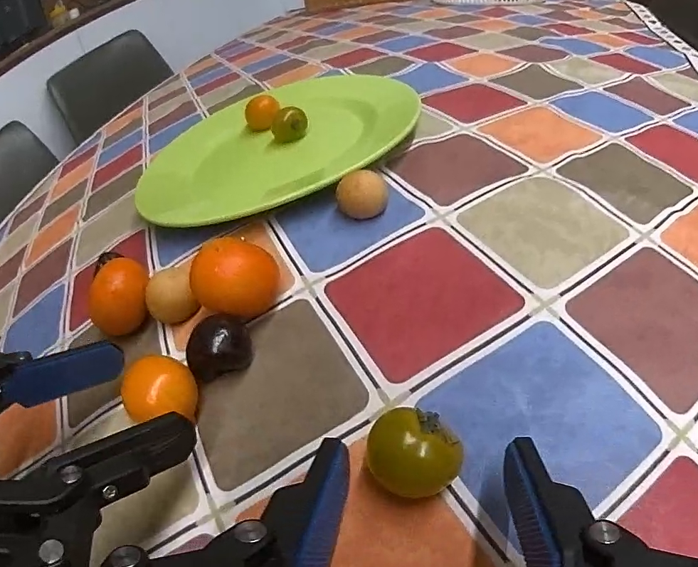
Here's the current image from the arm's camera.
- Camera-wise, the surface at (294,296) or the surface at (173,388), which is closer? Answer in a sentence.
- Out of the surface at (294,296) and the surface at (173,388), closest to the camera is the surface at (173,388).
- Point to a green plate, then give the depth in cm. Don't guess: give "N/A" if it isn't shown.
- (207,189), 30cm
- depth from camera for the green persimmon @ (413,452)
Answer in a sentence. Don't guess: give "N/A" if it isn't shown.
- From the viewpoint of this photo, the green persimmon @ (413,452) is 12cm away.
